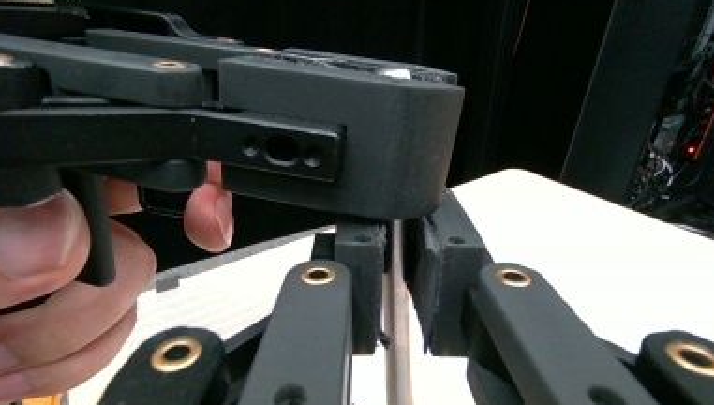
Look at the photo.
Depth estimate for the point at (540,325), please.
6.9 cm

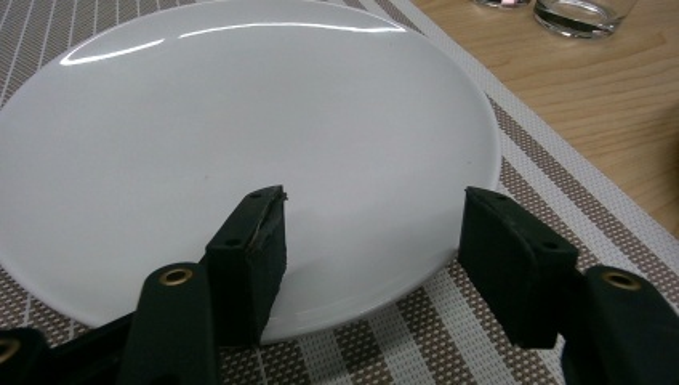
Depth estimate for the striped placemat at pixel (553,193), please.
14.9 cm

